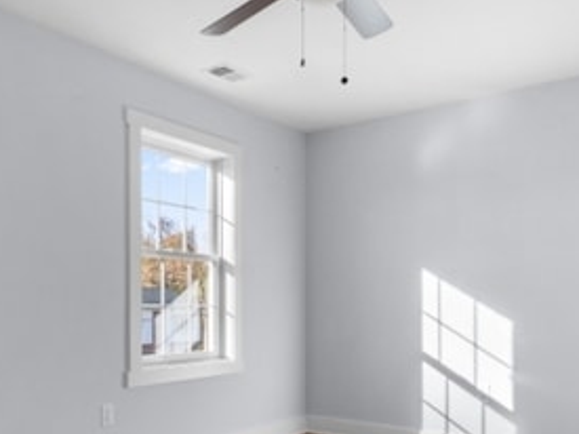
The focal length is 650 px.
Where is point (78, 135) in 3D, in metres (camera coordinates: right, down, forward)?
(-1.23, -0.46, 3.71)

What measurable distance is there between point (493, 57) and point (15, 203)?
2.97 m

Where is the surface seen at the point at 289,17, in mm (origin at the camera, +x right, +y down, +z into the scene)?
(-23, -1028, 3598)

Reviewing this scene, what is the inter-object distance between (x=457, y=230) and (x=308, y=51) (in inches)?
74.0

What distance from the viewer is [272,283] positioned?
537 centimetres

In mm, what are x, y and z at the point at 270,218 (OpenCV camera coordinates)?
(-178, 22, 5422)

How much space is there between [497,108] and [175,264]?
2570 mm

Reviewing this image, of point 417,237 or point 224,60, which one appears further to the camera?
point 417,237

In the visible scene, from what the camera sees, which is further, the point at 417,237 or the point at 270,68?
the point at 417,237

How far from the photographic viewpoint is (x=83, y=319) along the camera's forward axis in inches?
141

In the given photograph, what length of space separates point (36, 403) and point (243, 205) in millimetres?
2352

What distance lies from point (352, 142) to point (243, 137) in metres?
1.02

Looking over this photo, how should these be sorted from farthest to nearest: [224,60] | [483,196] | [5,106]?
[483,196] > [224,60] > [5,106]

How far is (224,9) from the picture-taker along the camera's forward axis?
3.45 metres

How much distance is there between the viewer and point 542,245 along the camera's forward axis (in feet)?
15.6

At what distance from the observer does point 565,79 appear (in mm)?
4788

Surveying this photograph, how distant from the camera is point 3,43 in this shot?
332 centimetres

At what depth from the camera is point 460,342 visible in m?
4.96

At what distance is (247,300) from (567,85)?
2.66 metres

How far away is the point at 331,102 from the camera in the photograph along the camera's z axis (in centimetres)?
509

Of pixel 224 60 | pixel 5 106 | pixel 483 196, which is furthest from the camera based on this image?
pixel 483 196

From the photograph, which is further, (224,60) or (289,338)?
(289,338)

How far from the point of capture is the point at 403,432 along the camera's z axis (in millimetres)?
5102
